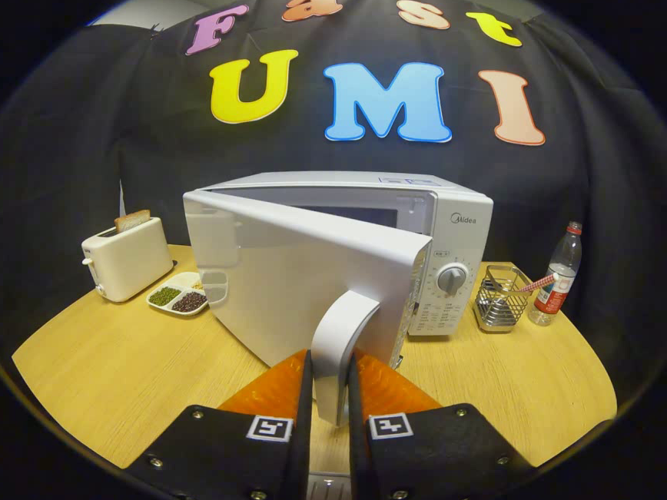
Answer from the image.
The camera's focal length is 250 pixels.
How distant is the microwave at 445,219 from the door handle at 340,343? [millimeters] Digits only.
195
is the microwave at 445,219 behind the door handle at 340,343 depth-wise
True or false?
true
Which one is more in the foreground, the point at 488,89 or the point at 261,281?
point at 261,281
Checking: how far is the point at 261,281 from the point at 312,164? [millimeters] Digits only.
550
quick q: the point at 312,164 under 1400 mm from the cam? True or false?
true
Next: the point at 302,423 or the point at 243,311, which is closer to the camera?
point at 302,423
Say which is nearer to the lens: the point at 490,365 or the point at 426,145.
point at 490,365
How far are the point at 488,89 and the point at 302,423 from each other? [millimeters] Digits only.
818
